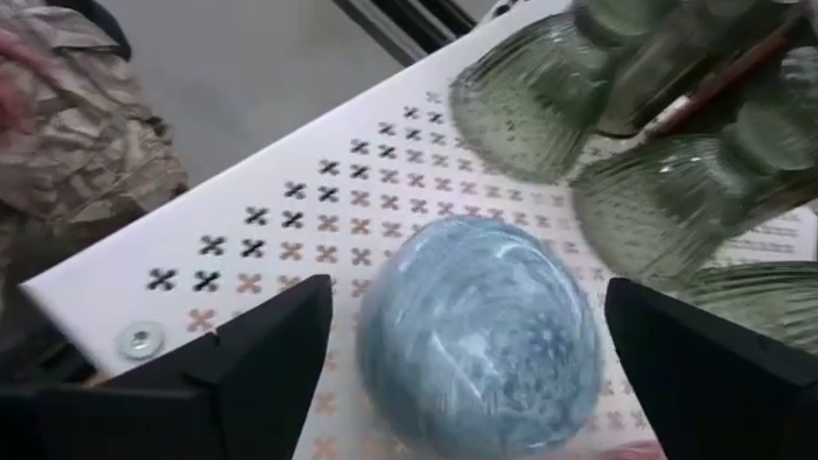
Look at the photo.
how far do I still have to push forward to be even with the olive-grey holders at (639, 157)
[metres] approximately 0.087 metres
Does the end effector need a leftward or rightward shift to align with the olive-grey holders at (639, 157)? right
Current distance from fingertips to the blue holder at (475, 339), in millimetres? approximately 19 millimetres
